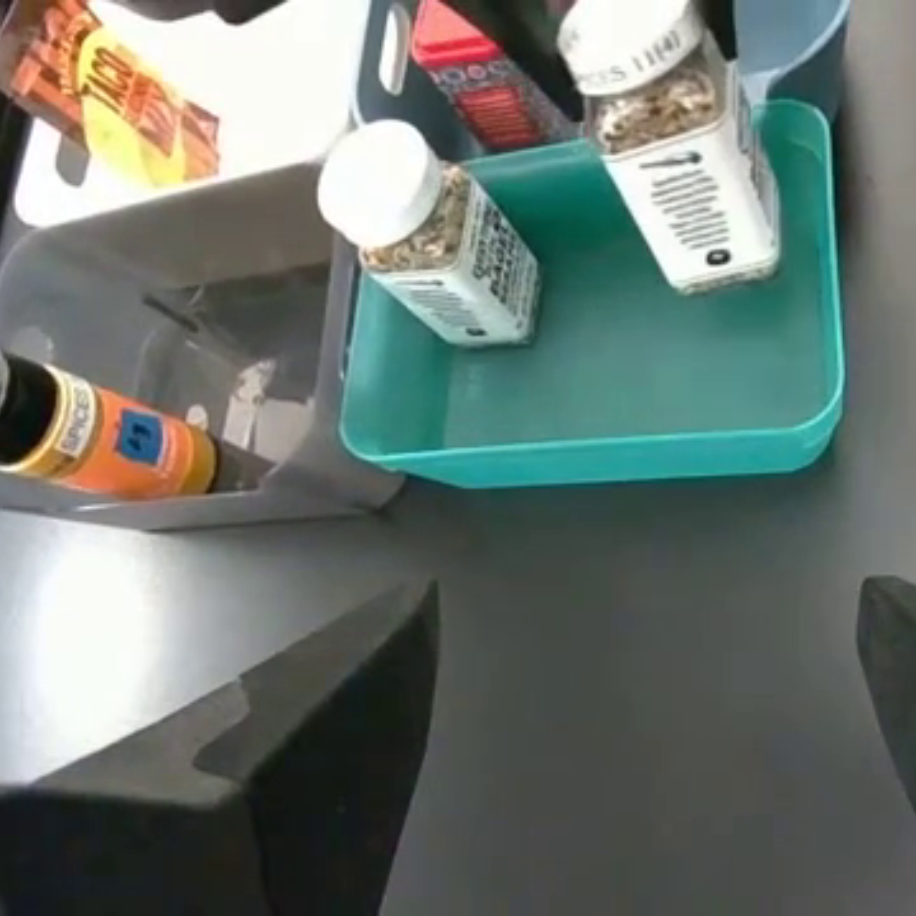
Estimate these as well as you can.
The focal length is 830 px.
To point right at the white-capped jar located at (x=403, y=202), I need to shift three inches to the left and two inches up.
Along the gripper's pointing direction, the white-capped jar located at (x=403, y=202) lies ahead of the fingertips by eight inches.
